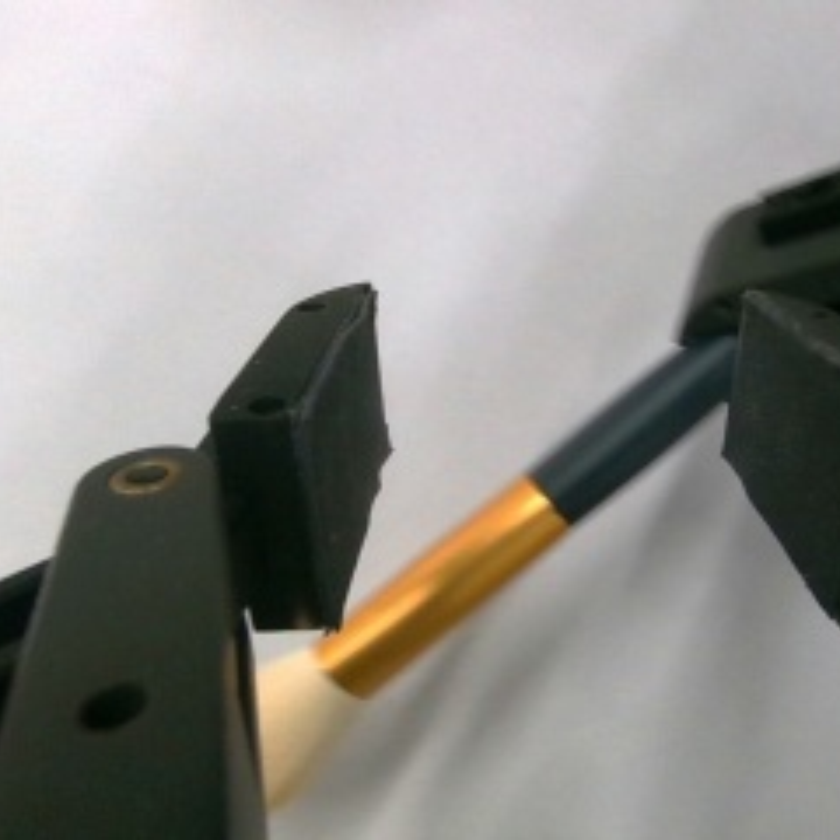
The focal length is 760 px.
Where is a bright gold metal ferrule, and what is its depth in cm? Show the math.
Location: (505, 533)
Edges: (334, 677), (547, 500)
Size in pixels = √((547 − 334)² + (677 − 500)²) = 277 px
Real size ≈ 4.6 cm
Depth = focal length × real size ÷ size in pixels = 760 × 4.6 ÷ 277 = 12.6 cm
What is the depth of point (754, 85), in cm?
20.8
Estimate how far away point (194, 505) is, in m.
0.07
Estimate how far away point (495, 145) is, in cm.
20.3
